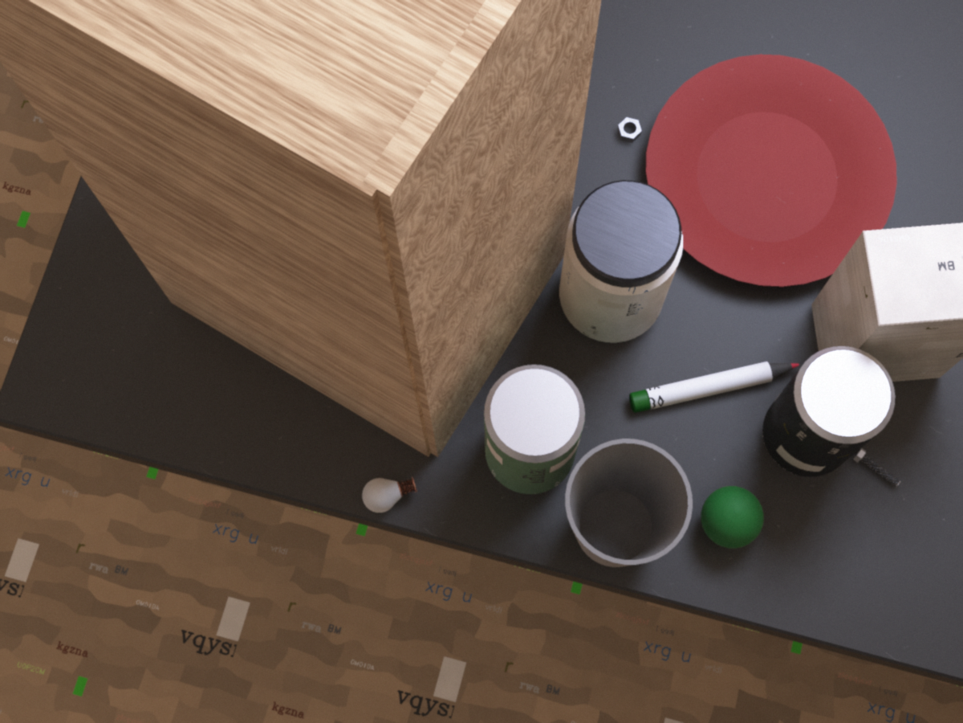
**Question:** How far is the marker near column 707, row 386 located from the ball near column 732, row 516?
**Answer:** 10.6 cm

**Question:** Find the distance between the jar near column 619, row 260 and the camera.
**Answer:** 93.3 cm

**Question:** From this vantage point, how far off is point column 750, row 60?
**Answer:** 110.1 cm

**Question:** How far apart, point to point, are the can near column 532, row 428 and the jar near column 619, row 260?
**Answer:** 12.5 cm

**Question:** At what distance from the camera does the can near column 532, row 428 appear?
**Answer:** 91.9 cm

**Question:** Point column 514, row 312 and point column 704, row 69: distance?
**Answer:** 26.2 cm

